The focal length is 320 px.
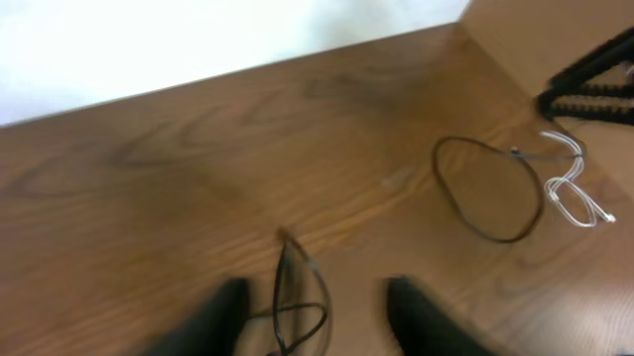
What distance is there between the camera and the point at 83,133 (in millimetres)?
448

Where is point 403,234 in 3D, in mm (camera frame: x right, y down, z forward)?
(133, 90, 509)

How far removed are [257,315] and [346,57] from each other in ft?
1.743

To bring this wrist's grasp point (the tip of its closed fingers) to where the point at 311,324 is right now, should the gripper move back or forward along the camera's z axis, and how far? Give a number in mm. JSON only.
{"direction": "forward", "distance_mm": 313}

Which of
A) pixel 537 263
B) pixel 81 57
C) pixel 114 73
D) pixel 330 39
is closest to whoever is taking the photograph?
pixel 81 57

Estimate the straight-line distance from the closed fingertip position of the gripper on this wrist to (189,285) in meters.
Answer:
0.351

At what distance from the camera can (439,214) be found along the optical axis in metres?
0.548

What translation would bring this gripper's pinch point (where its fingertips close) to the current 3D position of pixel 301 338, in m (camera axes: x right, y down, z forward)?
(-0.021, 0.166, 0.302)

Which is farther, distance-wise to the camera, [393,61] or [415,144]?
[393,61]

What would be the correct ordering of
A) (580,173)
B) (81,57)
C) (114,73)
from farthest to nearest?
(580,173) → (114,73) → (81,57)

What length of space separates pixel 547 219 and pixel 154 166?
0.696 meters

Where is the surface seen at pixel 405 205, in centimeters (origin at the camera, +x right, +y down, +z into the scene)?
(14.3, 4.5, 53.8)

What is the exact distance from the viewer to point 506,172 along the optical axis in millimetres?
643

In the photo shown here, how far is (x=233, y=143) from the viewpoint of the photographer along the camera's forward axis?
1.658ft

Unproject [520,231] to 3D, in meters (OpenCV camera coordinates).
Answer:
(0.363, 0.097, 0.578)

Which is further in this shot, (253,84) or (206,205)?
(253,84)

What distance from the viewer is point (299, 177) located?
50.9 centimetres

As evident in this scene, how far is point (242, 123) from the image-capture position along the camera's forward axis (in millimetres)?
530

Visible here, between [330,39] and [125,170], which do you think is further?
[330,39]

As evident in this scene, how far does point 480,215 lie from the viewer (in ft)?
1.874

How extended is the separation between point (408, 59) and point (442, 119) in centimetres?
17.3

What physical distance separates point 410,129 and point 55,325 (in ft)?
1.966

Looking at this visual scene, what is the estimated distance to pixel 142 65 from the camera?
0.466m

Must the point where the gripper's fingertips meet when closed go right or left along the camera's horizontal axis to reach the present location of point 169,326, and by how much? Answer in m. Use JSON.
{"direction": "left", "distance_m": 0.171}

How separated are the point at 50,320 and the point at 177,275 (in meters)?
0.129

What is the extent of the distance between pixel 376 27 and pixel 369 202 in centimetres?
42.0

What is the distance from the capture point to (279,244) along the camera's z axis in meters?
0.448
